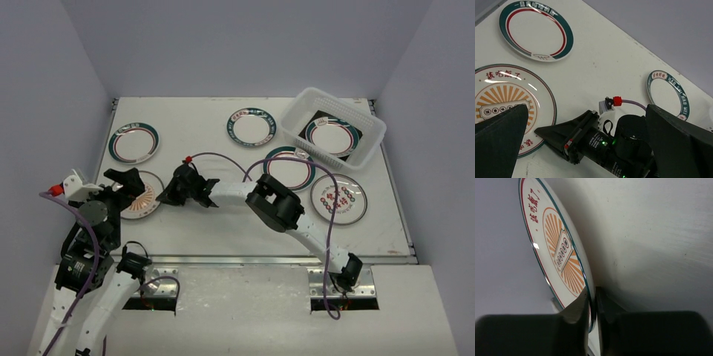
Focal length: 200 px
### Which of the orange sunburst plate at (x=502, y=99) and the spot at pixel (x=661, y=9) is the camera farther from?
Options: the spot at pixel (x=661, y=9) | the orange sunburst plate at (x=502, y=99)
the spot at pixel (x=661, y=9)

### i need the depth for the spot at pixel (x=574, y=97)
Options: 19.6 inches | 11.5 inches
19.6 inches

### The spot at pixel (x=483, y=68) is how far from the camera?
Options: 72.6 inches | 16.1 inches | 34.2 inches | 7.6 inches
16.1 inches

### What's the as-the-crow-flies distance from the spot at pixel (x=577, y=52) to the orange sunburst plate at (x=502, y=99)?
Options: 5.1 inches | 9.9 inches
9.9 inches

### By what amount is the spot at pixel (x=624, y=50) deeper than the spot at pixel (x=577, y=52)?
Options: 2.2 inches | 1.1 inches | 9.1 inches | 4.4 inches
4.4 inches

